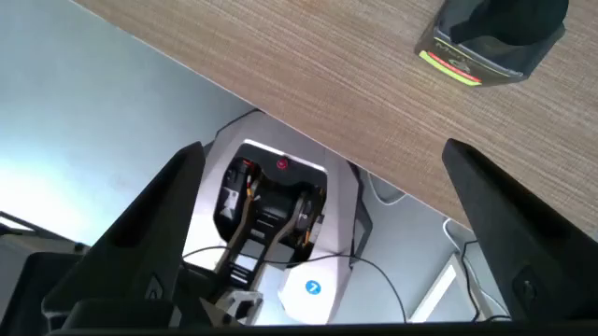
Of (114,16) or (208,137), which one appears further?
(208,137)

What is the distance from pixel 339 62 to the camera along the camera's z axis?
0.946 ft

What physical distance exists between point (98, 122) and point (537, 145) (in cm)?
145.1

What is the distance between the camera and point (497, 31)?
0.455 feet

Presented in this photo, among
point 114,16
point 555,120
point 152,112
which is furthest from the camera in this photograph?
point 152,112

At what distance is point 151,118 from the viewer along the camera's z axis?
1195 mm

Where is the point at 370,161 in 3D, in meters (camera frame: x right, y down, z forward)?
(0.069, -0.005, 0.299)

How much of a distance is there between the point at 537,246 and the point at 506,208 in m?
0.014

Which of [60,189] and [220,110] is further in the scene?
[60,189]

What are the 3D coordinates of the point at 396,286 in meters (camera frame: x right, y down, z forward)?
(0.344, 0.427, 1.077)

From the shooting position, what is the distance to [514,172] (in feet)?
0.881

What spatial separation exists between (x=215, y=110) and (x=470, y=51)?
3.438ft

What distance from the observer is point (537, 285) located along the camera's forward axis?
74 millimetres

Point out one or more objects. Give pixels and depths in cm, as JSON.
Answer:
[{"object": "small dark bottle", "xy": [494, 42], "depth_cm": 14.8}]

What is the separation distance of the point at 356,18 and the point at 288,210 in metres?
0.814

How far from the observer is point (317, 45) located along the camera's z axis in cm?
29.0

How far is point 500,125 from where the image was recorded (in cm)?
26.4

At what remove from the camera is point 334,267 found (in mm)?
931
